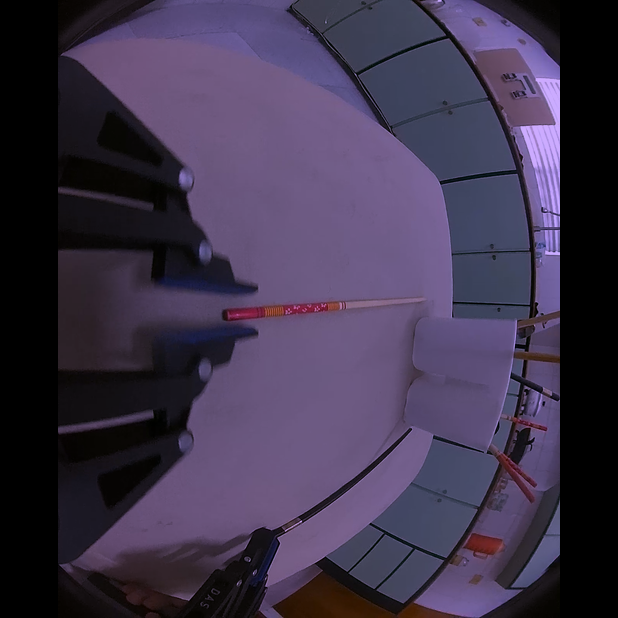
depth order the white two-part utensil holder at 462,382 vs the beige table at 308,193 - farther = the white two-part utensil holder
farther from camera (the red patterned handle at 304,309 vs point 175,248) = the red patterned handle at 304,309
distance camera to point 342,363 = 18.0 cm
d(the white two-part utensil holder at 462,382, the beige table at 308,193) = 24.1 cm
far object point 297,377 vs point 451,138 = point 451,138
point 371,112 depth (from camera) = 104.1 cm
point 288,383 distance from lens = 14.8 cm
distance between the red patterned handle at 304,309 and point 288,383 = 4.9 cm
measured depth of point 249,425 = 13.0 cm
